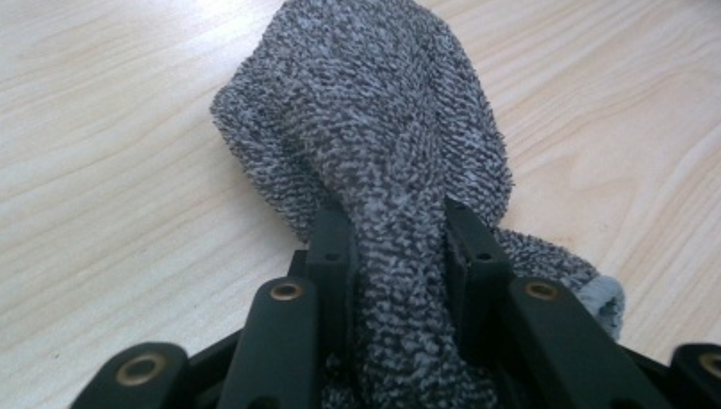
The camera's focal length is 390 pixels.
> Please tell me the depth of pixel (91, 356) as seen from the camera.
Close to 0.11 m.
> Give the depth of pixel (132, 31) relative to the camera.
About 0.16 m.
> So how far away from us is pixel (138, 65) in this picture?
0.16 m or so.
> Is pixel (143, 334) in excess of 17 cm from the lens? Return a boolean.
false
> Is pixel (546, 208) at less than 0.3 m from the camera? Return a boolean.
true
